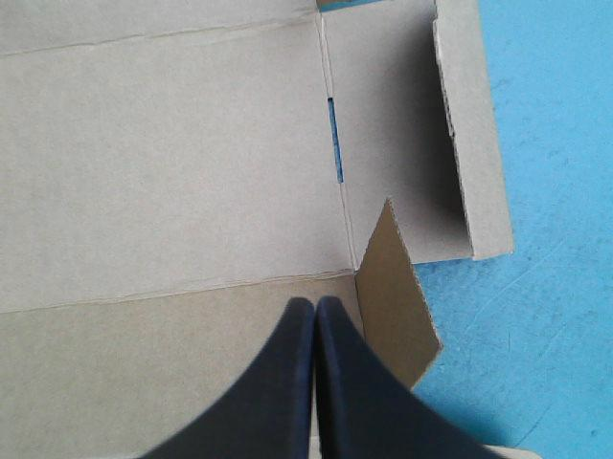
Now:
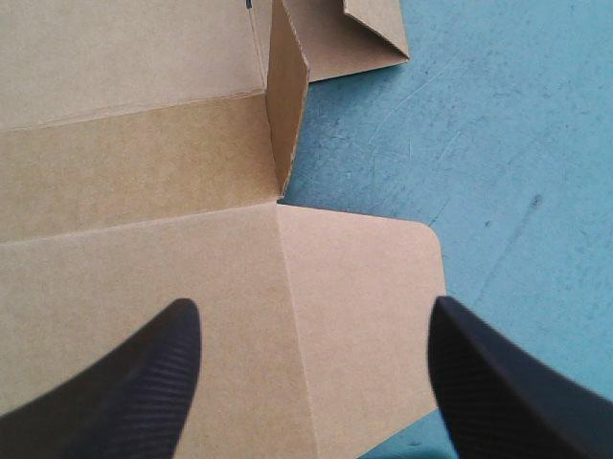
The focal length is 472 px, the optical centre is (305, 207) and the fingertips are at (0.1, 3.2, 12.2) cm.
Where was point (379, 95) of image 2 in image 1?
[477, 280]
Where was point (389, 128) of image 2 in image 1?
[487, 318]
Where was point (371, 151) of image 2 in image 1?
[467, 343]
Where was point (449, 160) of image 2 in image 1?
[553, 358]
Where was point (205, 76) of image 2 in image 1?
[292, 252]
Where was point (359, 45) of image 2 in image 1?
[459, 232]
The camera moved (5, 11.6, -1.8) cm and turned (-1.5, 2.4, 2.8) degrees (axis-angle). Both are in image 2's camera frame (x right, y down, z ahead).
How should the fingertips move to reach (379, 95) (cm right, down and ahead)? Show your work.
Same point in image 1: (477, 280)
Lens distortion: small
Without the rotation = (477, 280) rotated by (1.5, -2.4, -2.8) degrees = (457, 259)
Shift in y = 259 - 95 = 164 px
Pixels from centre = 259 - 207 = 52 px
Depth = (focal length * move down - pixels from centre * move ahead) / shift = (472 * 11.6 - 52 * (-1.8)) / 164 = (5475.2 - (-93.6)) / 164 = 5568.8 / 164 = 34.0 cm
Right of the camera = (x - centre x) * depth / focal length = (379 - 305) * 34.0 / 472 = 5.3 cm
Down from the camera = (y - centre y) * depth / focal length = (95 - 207) * 34.0 / 472 = -8.1 cm
From the fingertips = (right, down, depth) - fingertips = (5.3, -8.1, 34.0) - (0.1, 3.2, 12.2) = (5.2, -11.3, 21.8) cm
Would the fingertips close on that exact spot? no
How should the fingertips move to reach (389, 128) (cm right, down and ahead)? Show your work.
Same point in image 1: (487, 318)
Lens distortion: small
Without the rotation = (487, 318) rotated by (1.5, -2.4, -2.8) degrees = (468, 295)
Shift in y = 295 - 128 = 167 px
Pixels from centre = 295 - 207 = 88 px
Depth = (focal length * move down - pixels from centre * move ahead) / shift = (472 * 11.6 - 88 * (-1.8)) / 167 = (5475.2 - (-158.4)) / 167 = 5633.6 / 167 = 33.7 cm
Right of the camera = (x - centre x) * depth / focal length = (389 - 305) * 33.7 / 472 = 6.0 cm
Down from the camera = (y - centre y) * depth / focal length = (128 - 207) * 33.7 / 472 = -5.6 cm
From the fingertips = (right, down, depth) - fingertips = (6.0, -5.6, 33.7) - (0.1, 3.2, 12.2) = (5.9, -8.8, 21.5) cm
Would the fingertips close on that exact spot? no
